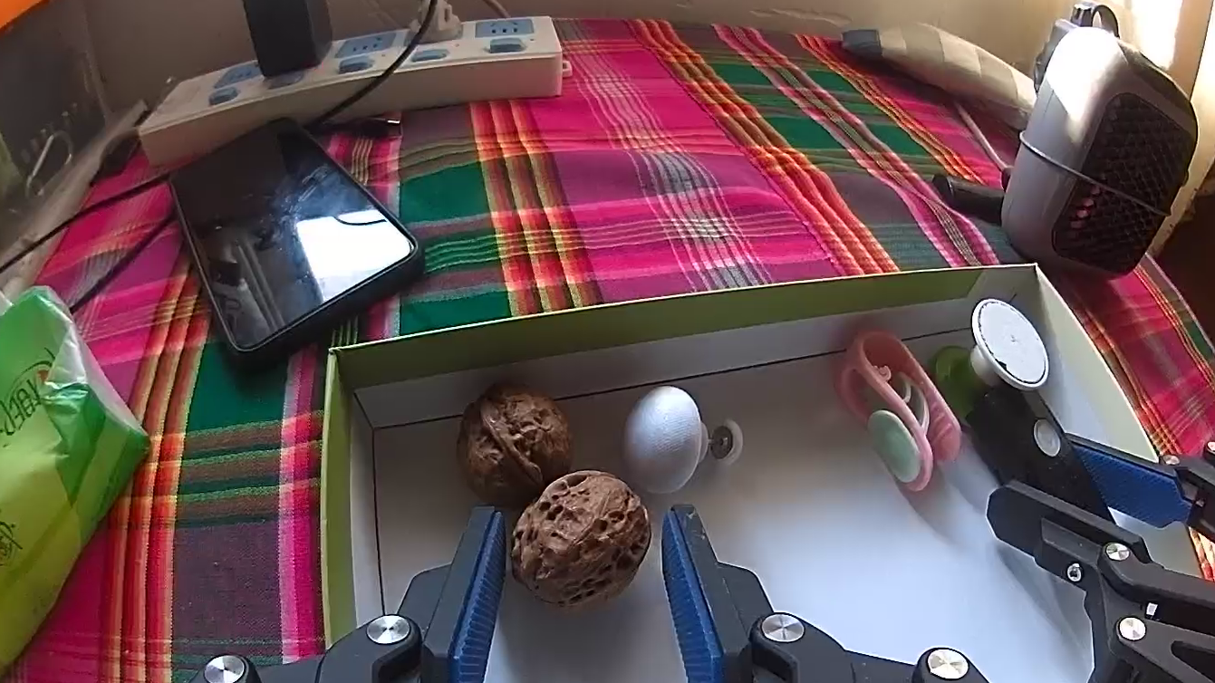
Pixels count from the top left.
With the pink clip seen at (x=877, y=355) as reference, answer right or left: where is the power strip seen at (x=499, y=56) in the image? left
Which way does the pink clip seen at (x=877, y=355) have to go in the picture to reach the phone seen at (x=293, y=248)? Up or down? up
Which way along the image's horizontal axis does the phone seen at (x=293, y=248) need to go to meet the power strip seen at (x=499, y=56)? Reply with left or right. right
